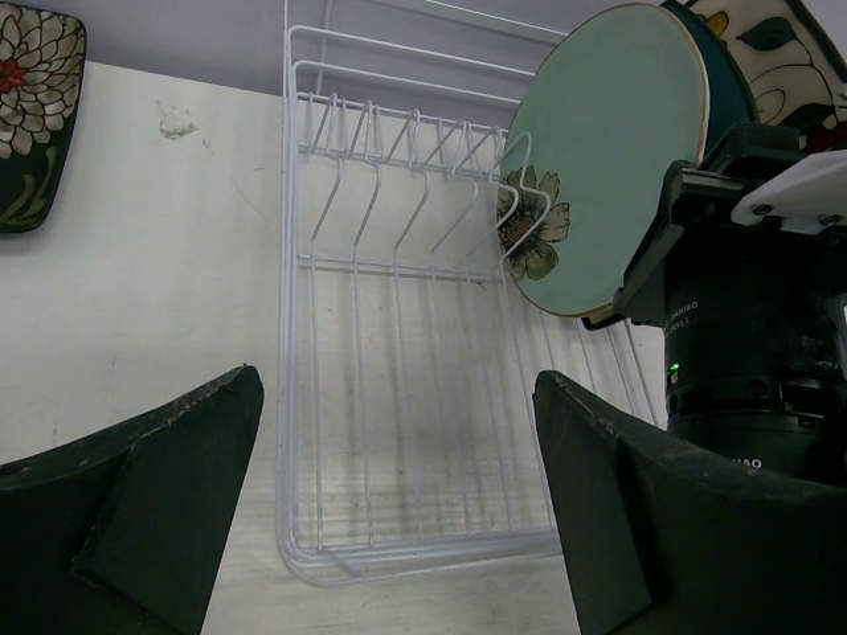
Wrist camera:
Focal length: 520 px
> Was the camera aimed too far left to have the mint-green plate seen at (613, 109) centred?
yes
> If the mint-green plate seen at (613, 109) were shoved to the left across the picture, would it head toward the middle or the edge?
the middle
